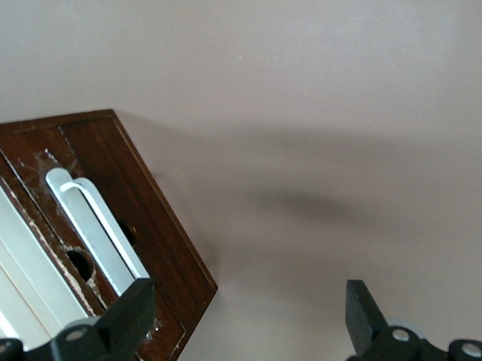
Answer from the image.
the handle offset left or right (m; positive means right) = -0.200
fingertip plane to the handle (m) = 0.227
